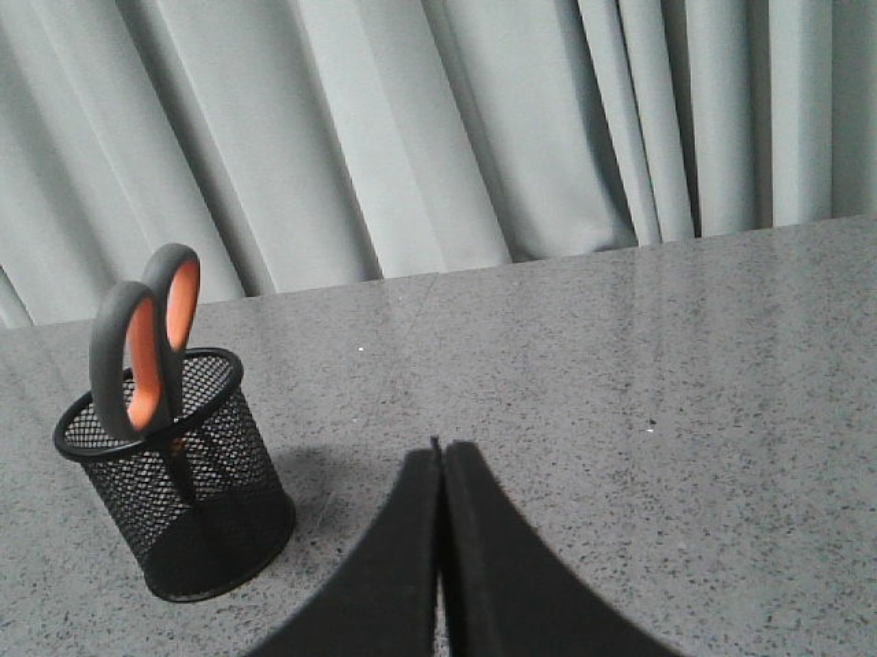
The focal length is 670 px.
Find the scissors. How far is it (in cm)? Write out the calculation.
Location: (147, 315)
Opposite edges: (128, 440), (152, 254)
Apparent size = √((152 − 128)² + (440 − 254)²) = 188 px
Actual size ≈ 7.8 cm
Distance = focal length × actual size ÷ apparent size = 670 × 7.8 ÷ 188 = 27.8 cm
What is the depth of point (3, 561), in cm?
39.4
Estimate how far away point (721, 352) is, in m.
0.420
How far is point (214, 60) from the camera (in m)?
0.590
